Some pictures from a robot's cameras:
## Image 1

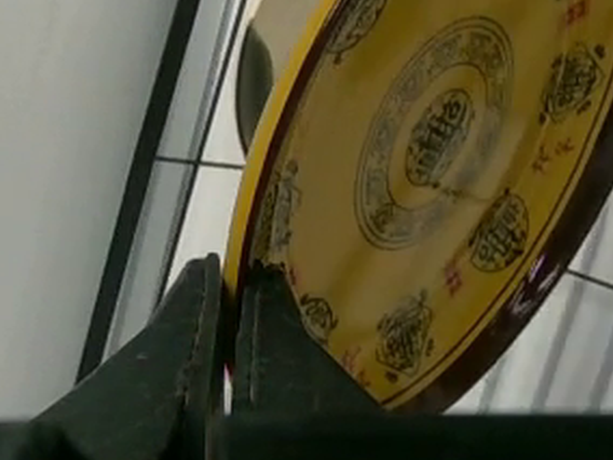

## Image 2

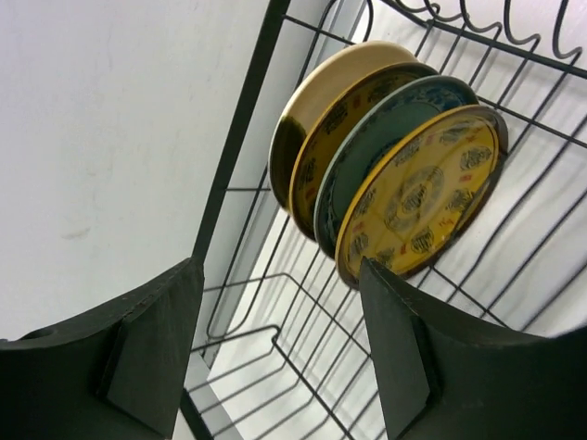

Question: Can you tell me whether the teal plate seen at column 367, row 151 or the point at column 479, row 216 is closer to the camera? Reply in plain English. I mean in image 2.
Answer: Comparing the teal plate seen at column 367, row 151 and the point at column 479, row 216, the smaller distance from the camera belongs to the teal plate seen at column 367, row 151.

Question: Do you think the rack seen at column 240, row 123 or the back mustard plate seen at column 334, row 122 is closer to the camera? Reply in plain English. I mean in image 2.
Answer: When the rack seen at column 240, row 123 and the back mustard plate seen at column 334, row 122 are compared by distance to the camera, the closer is the back mustard plate.

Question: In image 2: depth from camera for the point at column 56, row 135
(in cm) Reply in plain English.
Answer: Relative to the camera, the point at column 56, row 135 sits at a depth of 32.8 centimetres.

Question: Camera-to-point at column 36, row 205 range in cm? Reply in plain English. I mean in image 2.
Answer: The point at column 36, row 205 sits 35.6 centimetres from the camera.

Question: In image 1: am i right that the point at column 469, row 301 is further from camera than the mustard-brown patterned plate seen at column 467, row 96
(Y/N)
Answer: Y.

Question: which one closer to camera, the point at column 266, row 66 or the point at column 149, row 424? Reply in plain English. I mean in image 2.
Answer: When the point at column 266, row 66 and the point at column 149, row 424 are compared by distance to the camera, the closer is the point at column 149, row 424.

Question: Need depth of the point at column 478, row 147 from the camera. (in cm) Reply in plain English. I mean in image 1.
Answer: The distance between the lens and the point at column 478, row 147 is 20.6 centimetres.

